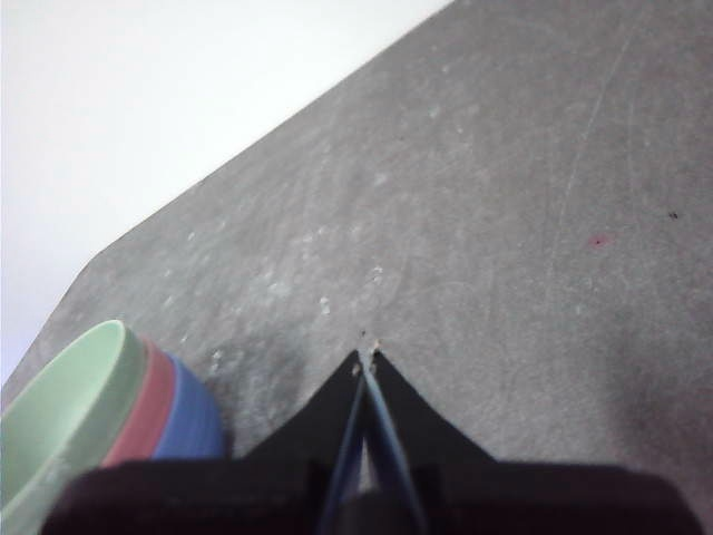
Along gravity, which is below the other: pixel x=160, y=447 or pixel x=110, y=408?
pixel x=160, y=447
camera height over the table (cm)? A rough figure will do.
21 cm
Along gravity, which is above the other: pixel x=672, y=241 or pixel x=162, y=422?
pixel x=162, y=422
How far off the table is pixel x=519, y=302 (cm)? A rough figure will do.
0 cm
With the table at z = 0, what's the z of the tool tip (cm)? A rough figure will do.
13 cm
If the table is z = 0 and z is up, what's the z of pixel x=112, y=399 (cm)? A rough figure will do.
11 cm
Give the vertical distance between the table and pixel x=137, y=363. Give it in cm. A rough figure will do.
10 cm
